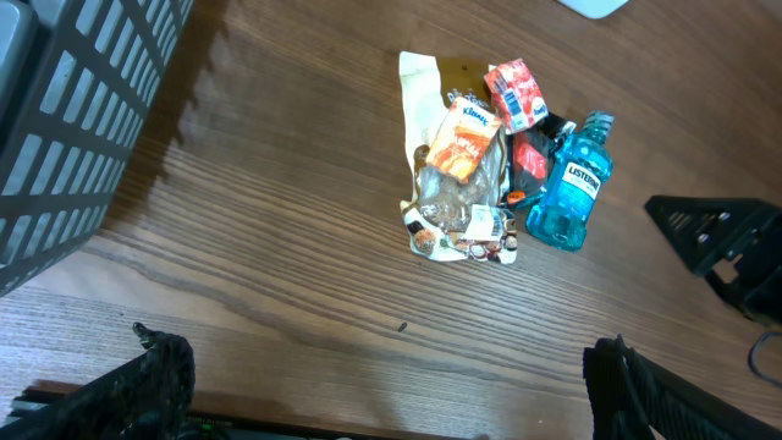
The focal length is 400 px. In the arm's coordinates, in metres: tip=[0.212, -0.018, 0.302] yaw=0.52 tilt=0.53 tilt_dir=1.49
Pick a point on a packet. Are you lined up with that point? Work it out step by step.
Packet: pixel (460, 226)
Going straight down, the gripper lands at: (290, 245)
Offset right in the image ≈ 0.176 m
Offset up in the image ≈ 0.019 m
Image right, in the arm's axes = (cos(yaw), sin(yaw)) = (cos(0.52), sin(0.52)) = (0.868, 0.497)
Image up, in the arm's axes = (-sin(yaw), cos(yaw)) = (-0.497, 0.868)
Move = offset right × image right + offset up × image up = 0.176 × (0.868, 0.497) + 0.019 × (-0.497, 0.868) = (0.143, 0.104) m
Goal = tip + move = (0.212, -0.018) + (0.143, 0.104) = (0.355, 0.086) m
Length of the move = √(0.143² + 0.104²) = 0.177 m
Lined up (within 0.02 m)? 0.177 ≥ 0.02, so no
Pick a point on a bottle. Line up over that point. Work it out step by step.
Bottle: pixel (557, 219)
Going straight down, the gripper lands at: (290, 245)
Offset right in the image ≈ 0.301 m
Offset up in the image ≈ 0.028 m
Image right, in the arm's axes = (cos(yaw), sin(yaw)) = (cos(0.52), sin(0.52)) = (0.868, 0.497)
Image up, in the arm's axes = (-sin(yaw), cos(yaw)) = (-0.497, 0.868)
Move = offset right × image right + offset up × image up = 0.301 × (0.868, 0.497) + 0.028 × (-0.497, 0.868) = (0.247, 0.174) m
Goal = tip + move = (0.212, -0.018) + (0.247, 0.174) = (0.459, 0.156) m
Length of the move = √(0.247² + 0.174²) = 0.302 m
Lined up before the move (within 0.02 m)? 0.302 ≥ 0.02, so no
